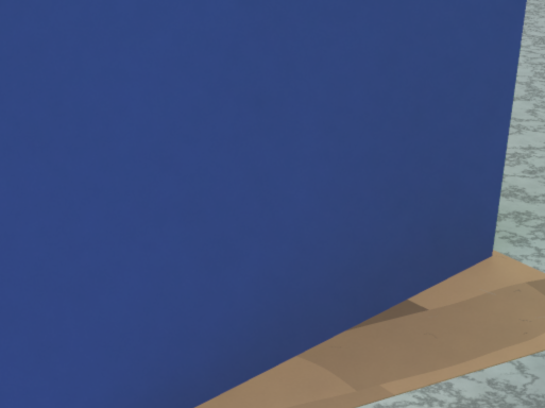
Pixel (141,294) lies at roughly 15.4 inches from the camera.
The offset in depth of pixel (459,54) relative to pixel (267,96) is 3.8 inches.
The picture puts pixel (408,215) at a depth of 20.3 inches.
Straight-line distance, pixel (267,96) to pixel (459,54): 5.0 inches.
Along the camera's viewing axis, pixel (29,54) is 12.9 inches out.
The distance between the lens and pixel (503,247) is 109.6 inches.
